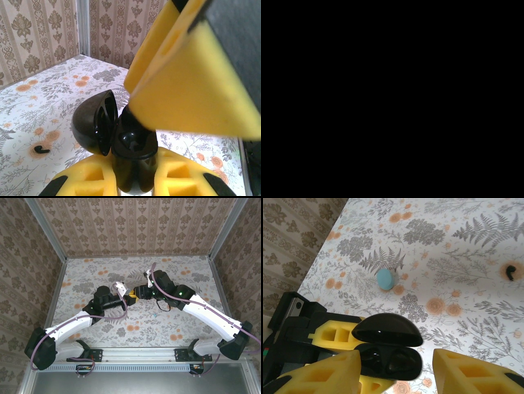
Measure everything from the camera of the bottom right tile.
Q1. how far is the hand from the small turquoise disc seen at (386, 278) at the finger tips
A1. ~33.8 cm.

